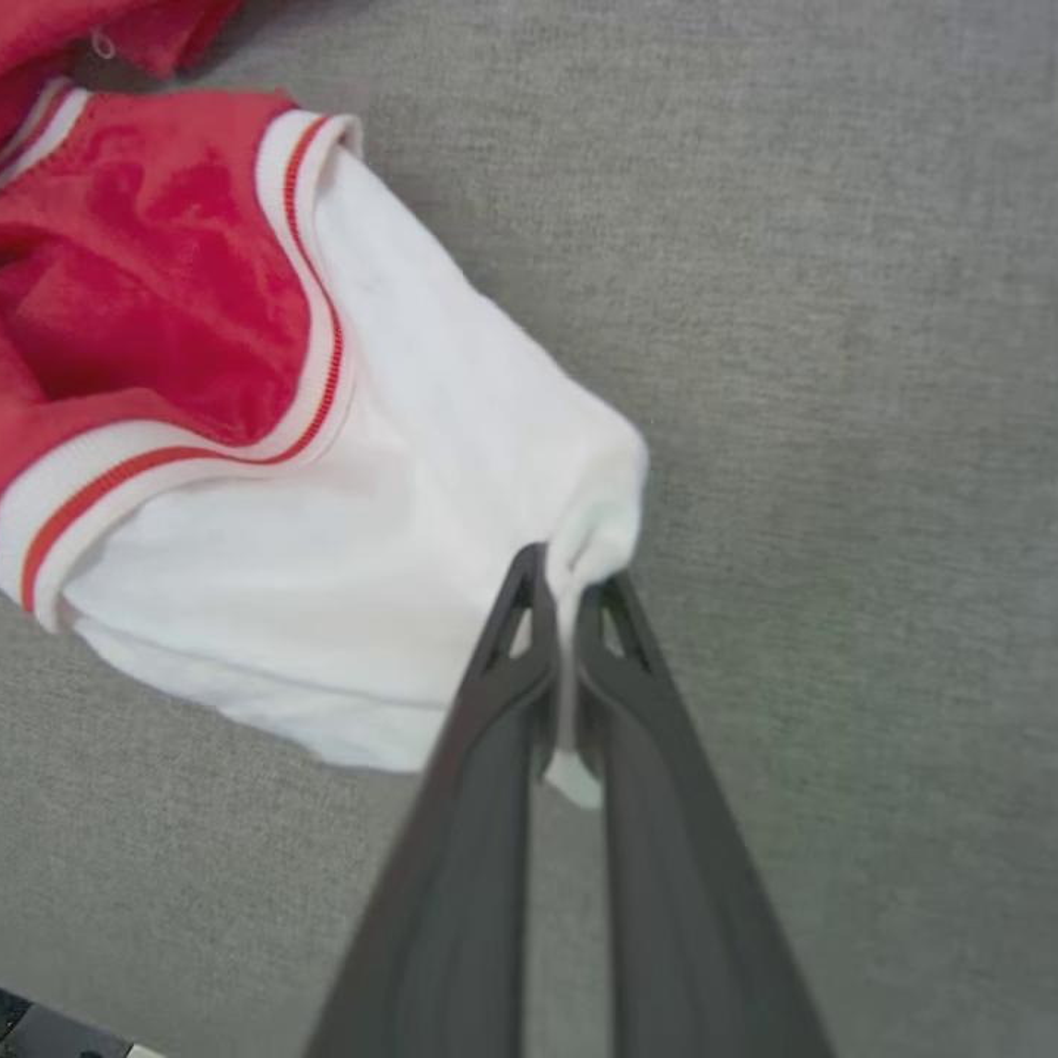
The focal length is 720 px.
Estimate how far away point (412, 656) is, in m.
0.118
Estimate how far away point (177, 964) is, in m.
0.171
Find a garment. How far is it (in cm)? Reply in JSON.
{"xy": [63, 335], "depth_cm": 15.2}
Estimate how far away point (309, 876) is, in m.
0.161
